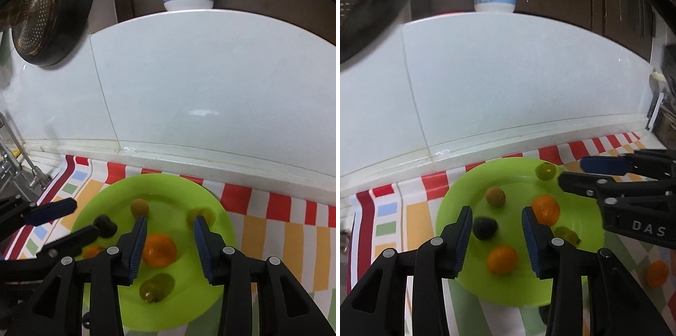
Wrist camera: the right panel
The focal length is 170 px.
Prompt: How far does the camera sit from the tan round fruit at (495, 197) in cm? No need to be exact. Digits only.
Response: 21

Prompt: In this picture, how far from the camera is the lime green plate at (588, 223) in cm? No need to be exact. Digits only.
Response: 19

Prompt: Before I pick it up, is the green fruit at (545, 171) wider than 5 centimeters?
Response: nope

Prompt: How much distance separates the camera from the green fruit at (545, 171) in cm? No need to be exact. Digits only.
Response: 23

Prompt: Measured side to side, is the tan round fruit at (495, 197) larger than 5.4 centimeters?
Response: nope

